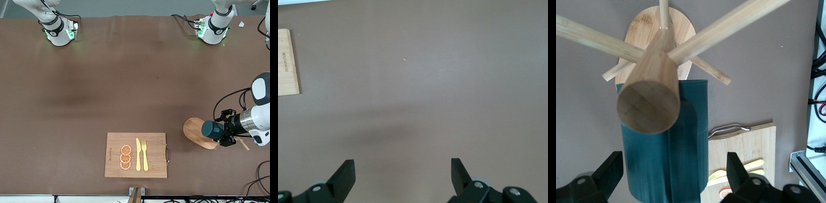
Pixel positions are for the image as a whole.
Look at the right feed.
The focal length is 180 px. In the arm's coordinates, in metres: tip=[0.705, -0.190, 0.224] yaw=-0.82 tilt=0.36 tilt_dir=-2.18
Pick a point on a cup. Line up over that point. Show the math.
Cup: at (689, 139)
Spot straight below the gripper: (671, 78)
Gap right in the image ~ 0.010 m
Gap up in the image ~ 0.056 m (measured parallel to the ground, though from here the point appears below the landing spot)
Image right, in the arm's axes = (cos(yaw), sin(yaw)) = (cos(-0.82), sin(-0.82)) = (0.682, -0.731)
Image up, in the arm's axes = (-sin(yaw), cos(yaw)) = (0.731, 0.682)
Move = gap right * image right + gap up * image up = 0.010 * (0.682, -0.731) + 0.056 * (0.731, 0.682) = (0.048, 0.031) m
Goal = tip + move = (0.705, -0.190) + (0.048, 0.031) = (0.753, -0.159) m
Distance to move = sqrt(0.048**2 + 0.031**2) = 0.057 m
Lined up to begin with (within 0.02 m)? 0.057 >= 0.02, so no
